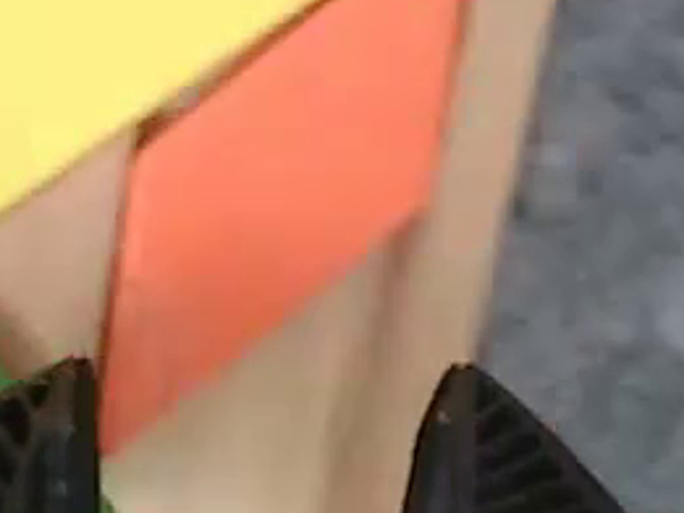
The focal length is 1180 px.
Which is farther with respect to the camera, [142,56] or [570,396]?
[570,396]

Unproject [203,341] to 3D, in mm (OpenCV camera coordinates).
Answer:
(-16, 10, 135)

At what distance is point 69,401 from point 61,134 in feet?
0.10

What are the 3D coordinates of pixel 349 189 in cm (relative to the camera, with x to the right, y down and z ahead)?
(0.1, -0.8, 13.7)

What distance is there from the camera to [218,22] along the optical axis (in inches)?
5.05

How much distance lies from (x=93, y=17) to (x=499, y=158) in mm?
50

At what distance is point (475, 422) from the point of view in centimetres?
11.8

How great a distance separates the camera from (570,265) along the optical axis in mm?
157

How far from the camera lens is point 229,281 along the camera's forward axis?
13.5 centimetres

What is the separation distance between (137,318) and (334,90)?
0.112 feet

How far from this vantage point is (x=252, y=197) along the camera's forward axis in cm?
13.3

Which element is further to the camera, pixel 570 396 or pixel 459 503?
pixel 570 396

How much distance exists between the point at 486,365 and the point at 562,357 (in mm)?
10

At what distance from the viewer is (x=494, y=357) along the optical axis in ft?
0.51

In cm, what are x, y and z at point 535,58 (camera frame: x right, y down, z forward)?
(2.2, -2.3, 14.2)

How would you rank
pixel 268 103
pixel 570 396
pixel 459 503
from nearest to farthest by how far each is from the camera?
pixel 459 503
pixel 268 103
pixel 570 396

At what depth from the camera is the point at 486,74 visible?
0.458ft

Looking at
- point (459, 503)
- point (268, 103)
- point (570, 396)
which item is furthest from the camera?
point (570, 396)

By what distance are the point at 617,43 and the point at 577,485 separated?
6.5cm

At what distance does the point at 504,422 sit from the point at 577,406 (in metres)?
0.04

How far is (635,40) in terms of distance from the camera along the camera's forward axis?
154mm

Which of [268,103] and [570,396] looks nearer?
[268,103]

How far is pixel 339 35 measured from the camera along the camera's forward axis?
13.3 cm
